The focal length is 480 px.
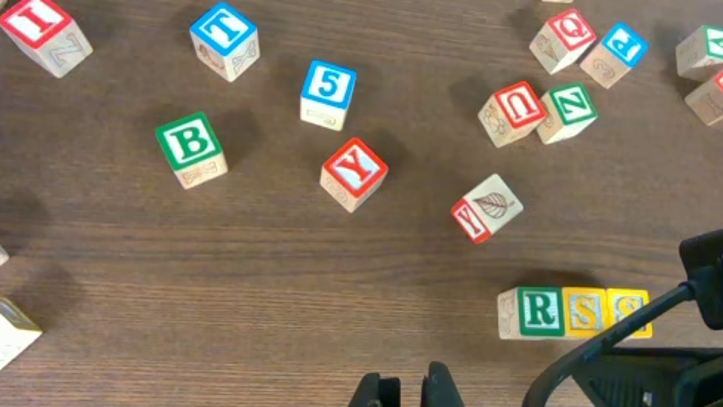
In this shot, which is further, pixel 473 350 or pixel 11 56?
pixel 11 56

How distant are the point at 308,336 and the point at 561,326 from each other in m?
0.15

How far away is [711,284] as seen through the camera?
18.6cm

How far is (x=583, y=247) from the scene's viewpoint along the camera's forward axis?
33.4 centimetres

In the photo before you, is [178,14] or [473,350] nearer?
[473,350]

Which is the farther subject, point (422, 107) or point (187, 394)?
point (422, 107)

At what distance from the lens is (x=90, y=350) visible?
276mm

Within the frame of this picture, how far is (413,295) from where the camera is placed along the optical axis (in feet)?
1.01

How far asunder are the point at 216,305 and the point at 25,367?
104 millimetres

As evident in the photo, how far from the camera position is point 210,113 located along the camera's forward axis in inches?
13.04

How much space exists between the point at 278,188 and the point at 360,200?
0.180 feet

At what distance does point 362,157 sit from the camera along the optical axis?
30.2cm

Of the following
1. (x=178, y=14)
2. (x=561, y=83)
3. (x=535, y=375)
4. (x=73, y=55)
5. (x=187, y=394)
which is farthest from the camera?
(x=561, y=83)

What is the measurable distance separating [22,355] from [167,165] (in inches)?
5.26

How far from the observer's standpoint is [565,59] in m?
0.37

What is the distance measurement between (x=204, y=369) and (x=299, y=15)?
0.25 metres

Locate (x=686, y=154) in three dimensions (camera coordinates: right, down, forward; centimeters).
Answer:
(26.4, -4.0, 37.2)

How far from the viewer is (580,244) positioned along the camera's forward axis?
335mm

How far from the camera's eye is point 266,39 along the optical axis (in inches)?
13.98

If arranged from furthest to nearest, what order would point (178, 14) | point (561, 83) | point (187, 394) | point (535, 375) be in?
point (561, 83), point (178, 14), point (535, 375), point (187, 394)

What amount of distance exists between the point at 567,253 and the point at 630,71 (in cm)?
17.7

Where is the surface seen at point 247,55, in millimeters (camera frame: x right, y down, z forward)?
(-76, -99, 334)

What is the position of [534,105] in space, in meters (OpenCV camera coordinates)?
(0.121, -0.068, 0.331)
